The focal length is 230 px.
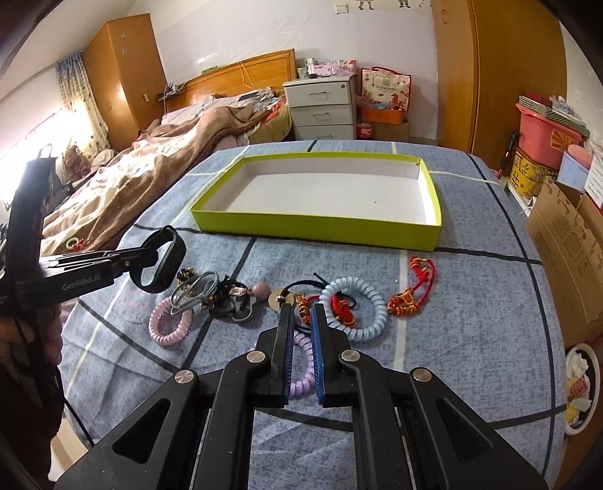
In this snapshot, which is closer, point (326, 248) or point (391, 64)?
point (326, 248)

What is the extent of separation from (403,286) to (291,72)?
5.829 ft

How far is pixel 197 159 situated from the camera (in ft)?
2.331

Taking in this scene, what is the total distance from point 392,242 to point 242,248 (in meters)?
0.153

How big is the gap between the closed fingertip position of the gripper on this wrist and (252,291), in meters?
0.073

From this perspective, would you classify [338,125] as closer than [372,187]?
No

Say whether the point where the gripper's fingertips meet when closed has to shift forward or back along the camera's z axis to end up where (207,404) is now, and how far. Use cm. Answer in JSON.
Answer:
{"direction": "back", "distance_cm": 6.8}

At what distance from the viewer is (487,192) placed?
0.812 ft

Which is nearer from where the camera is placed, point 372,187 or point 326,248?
point 326,248

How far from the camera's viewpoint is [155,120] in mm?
1674

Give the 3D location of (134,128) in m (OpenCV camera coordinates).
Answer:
(-1.601, -1.211, 1.575)

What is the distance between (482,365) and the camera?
0.380ft

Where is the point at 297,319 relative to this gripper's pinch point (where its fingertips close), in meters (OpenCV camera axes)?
(-0.003, 0.015, 0.048)

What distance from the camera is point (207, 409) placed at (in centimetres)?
6.1

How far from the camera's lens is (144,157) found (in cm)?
99.4

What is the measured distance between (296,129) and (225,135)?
0.654 m

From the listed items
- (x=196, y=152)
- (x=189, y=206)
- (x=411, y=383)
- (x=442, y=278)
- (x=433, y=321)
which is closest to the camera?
(x=411, y=383)

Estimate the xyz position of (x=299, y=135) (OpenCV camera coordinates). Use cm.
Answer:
(-0.1, -75.7, 135.1)

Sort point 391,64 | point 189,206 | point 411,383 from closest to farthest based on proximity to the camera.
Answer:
1. point 411,383
2. point 189,206
3. point 391,64

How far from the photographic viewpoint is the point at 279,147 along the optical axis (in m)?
0.442

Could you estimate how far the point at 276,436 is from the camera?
0.373ft

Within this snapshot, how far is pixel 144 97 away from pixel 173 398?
8.506 ft

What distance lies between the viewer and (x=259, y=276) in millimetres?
210

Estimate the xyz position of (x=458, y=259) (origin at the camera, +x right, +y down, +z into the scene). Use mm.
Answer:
(151, 6, 184)

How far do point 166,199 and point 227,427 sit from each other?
1.403 ft

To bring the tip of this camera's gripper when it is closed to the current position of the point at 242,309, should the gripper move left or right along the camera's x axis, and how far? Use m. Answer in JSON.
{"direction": "left", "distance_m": 0.047}

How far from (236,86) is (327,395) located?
2098 millimetres
